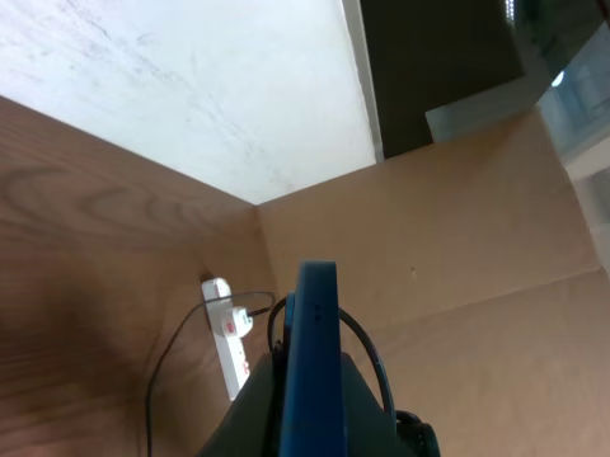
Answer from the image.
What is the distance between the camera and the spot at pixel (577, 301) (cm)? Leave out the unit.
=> 91.8
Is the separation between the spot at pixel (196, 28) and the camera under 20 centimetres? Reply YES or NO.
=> NO
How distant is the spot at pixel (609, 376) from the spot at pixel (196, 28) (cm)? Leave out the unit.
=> 105.0
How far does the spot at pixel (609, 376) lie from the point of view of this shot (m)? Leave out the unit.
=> 0.889
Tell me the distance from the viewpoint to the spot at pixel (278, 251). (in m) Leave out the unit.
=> 1.139
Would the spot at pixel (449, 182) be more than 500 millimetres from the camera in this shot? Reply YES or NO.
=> YES
